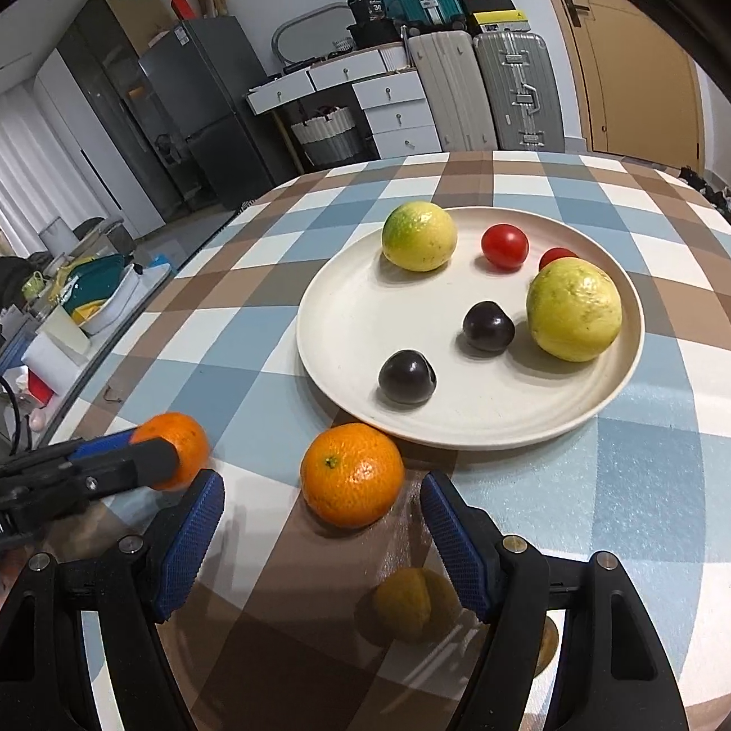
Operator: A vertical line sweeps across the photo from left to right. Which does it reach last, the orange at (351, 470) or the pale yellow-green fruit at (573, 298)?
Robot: The pale yellow-green fruit
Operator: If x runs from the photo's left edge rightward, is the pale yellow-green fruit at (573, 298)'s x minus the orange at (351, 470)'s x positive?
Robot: Yes
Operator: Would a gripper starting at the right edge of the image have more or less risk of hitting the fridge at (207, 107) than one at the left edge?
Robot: Less
